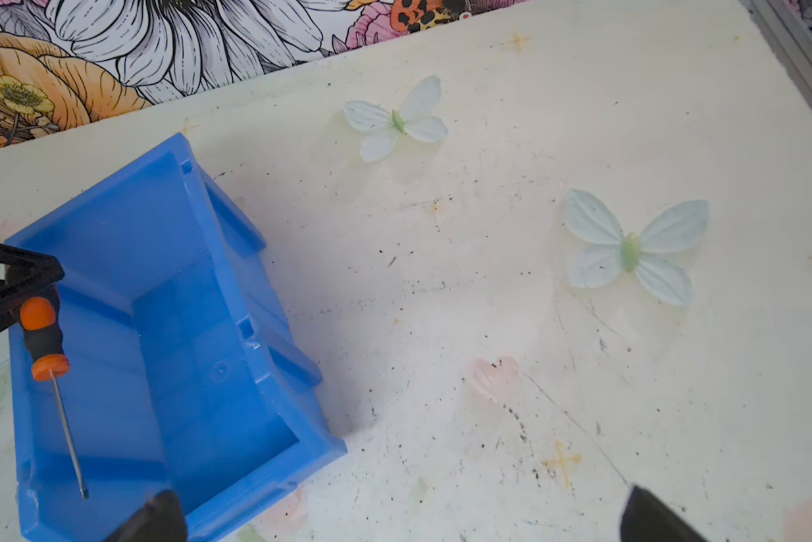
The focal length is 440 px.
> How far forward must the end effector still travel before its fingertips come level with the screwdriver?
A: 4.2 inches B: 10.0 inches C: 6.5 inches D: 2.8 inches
C
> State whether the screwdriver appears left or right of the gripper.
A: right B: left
B
